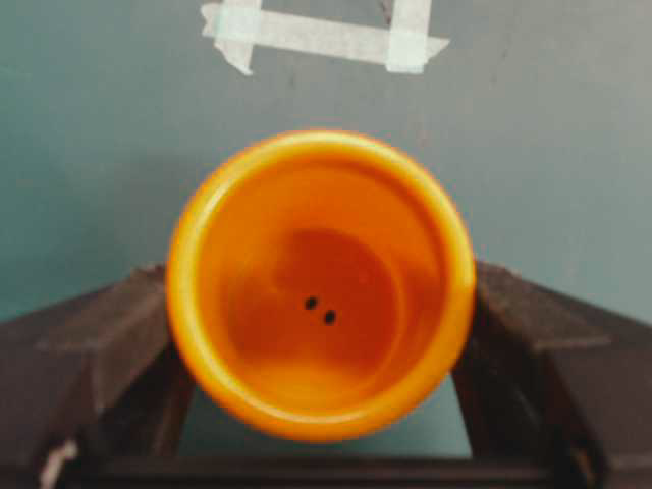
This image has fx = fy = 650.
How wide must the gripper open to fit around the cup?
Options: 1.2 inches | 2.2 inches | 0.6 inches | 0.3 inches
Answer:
2.2 inches
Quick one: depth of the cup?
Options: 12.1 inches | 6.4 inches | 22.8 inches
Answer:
6.4 inches
